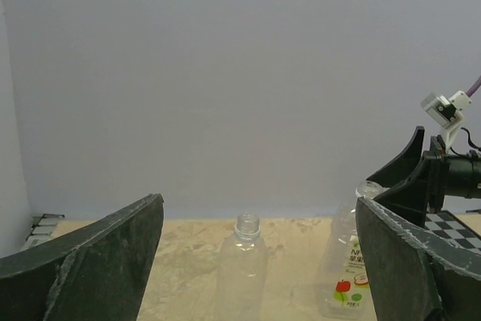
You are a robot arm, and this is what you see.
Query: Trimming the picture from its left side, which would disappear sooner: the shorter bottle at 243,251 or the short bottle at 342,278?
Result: the shorter bottle
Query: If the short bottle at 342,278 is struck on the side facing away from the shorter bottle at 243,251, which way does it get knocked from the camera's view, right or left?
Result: left
